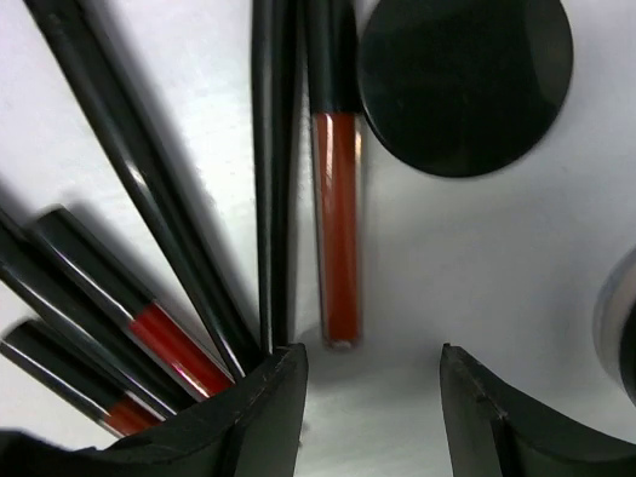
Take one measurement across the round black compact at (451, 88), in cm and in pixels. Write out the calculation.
True size: about 4.3 cm
Endpoints: (360, 88), (567, 88)
Size in pixels = 567 - 360 = 207 px
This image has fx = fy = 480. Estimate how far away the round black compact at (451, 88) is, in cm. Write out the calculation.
Distance from the camera = focal length * true size / size in pixels = 480 * 4.3 / 207 = 10.0 cm
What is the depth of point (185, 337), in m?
0.145
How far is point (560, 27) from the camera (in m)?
0.094
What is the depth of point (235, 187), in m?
0.136
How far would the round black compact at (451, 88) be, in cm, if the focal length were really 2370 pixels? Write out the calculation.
Distance from the camera = focal length * true size / size in pixels = 2370 * 4.3 / 207 = 49.2 cm
